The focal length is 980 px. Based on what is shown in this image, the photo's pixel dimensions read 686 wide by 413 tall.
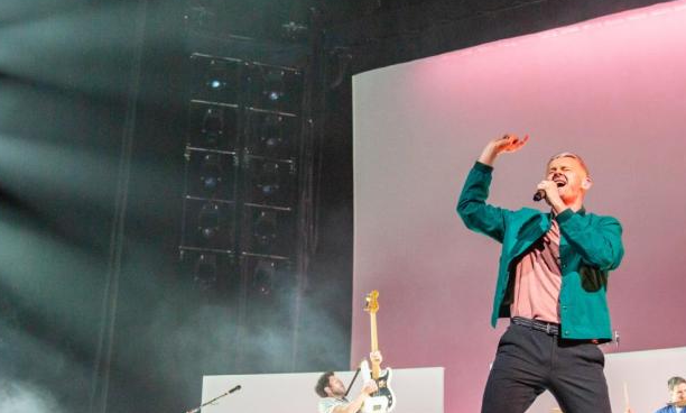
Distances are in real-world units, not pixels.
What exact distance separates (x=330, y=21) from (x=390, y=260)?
2.43 metres

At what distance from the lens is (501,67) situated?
30.1 ft

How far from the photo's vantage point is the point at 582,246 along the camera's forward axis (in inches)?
128

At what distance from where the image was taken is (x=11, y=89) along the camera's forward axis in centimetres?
1158

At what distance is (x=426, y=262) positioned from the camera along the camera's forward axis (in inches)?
364

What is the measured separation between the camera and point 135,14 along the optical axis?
11.0m

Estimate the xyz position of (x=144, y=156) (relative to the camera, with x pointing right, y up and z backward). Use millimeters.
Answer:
(-2028, 501, -10600)

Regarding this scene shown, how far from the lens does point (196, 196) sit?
9.82m

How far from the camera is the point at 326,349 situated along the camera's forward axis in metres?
9.61

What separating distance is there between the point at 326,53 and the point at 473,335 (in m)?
3.32

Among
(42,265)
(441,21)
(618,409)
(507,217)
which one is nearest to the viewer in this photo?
(507,217)

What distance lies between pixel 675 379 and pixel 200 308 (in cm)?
486

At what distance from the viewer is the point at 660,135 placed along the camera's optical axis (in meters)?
8.19

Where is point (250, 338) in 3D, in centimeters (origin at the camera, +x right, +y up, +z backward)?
(-89, -129, -972)

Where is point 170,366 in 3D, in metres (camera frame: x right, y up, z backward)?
(-1.68, -1.58, -9.91)

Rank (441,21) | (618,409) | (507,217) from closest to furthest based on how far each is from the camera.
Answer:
(507,217) < (618,409) < (441,21)

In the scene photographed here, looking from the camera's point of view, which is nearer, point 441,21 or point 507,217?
point 507,217

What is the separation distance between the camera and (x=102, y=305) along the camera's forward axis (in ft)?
34.3

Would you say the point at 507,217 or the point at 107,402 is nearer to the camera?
the point at 507,217

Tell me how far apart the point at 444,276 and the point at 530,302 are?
19.0 ft

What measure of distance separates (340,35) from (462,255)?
2563mm

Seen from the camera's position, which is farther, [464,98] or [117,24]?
[117,24]

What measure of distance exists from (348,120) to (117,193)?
2.57m
